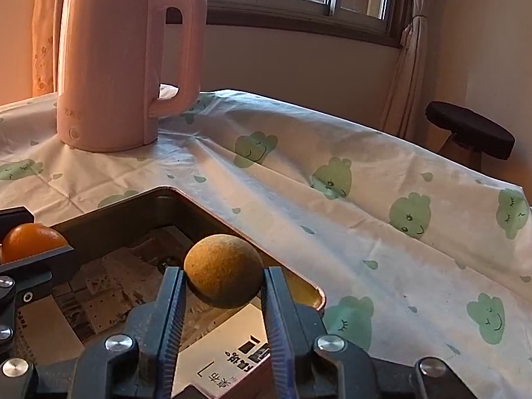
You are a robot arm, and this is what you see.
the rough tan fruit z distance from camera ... 109 millimeters.
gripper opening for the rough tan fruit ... 26 millimeters.
